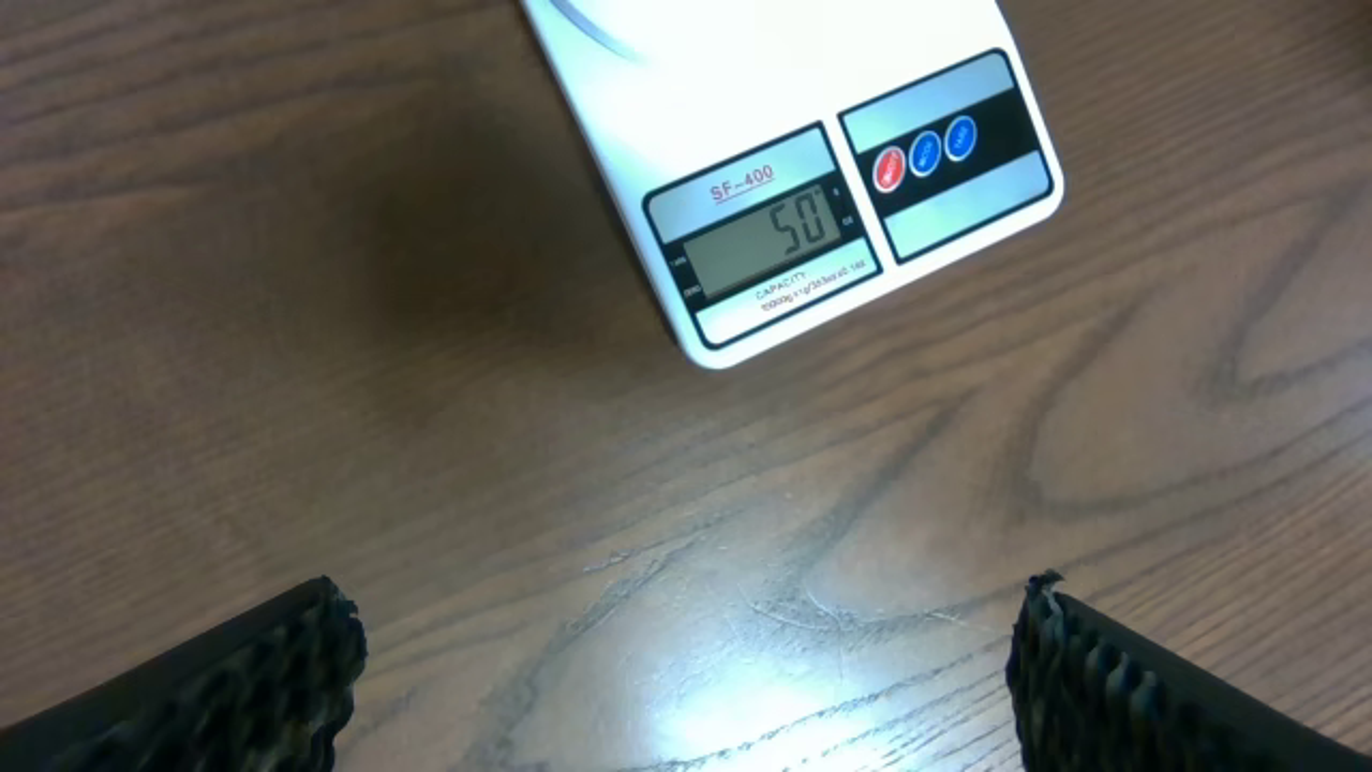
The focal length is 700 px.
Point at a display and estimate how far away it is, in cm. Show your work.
Location: (783, 232)
Edges: (695, 270), (831, 210)
Size in pixels = sqrt((831 - 695)^2 + (270 - 210)^2) = 149 px
Real size ≈ 5.0 cm
Depth = focal length * real size / size in pixels = 700 * 5.0 / 149 = 23.5 cm
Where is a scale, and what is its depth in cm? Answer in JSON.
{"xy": [817, 131], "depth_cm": 23.2}
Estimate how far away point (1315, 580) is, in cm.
26.9
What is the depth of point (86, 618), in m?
0.215
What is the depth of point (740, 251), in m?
0.229
